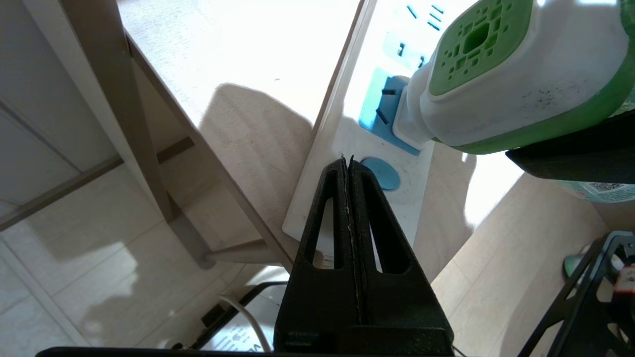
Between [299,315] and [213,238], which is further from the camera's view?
[213,238]

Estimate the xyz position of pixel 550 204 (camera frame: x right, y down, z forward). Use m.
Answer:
(1.023, 0.079, 1.396)

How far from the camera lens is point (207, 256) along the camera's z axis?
0.841 meters

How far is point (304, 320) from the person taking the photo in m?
0.069

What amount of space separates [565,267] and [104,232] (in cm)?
167.6

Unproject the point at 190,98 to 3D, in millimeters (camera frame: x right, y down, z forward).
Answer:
(-62, -42, 156)

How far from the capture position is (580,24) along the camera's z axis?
0.075 meters

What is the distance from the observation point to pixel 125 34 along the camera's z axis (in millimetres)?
149

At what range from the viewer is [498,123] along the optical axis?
9.9 centimetres

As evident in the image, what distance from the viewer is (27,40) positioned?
0.368m

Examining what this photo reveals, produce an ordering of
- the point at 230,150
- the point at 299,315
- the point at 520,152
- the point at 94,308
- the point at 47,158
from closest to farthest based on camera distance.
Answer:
the point at 299,315
the point at 520,152
the point at 230,150
the point at 47,158
the point at 94,308

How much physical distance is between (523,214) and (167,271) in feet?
4.349

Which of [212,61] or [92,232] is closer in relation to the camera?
[212,61]

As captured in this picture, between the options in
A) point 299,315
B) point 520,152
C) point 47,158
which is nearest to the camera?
point 299,315

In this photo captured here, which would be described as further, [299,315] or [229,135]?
[229,135]

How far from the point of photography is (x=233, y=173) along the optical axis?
0.158 metres

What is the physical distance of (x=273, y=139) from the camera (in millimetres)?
171

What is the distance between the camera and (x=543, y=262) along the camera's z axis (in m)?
1.315

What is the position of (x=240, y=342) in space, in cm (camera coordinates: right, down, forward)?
(-14.8, 30.3, 62.3)

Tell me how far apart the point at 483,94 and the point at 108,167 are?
0.887 metres

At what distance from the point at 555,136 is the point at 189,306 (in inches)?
34.27

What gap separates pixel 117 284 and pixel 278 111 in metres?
0.784

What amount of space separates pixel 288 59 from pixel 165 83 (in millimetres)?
70
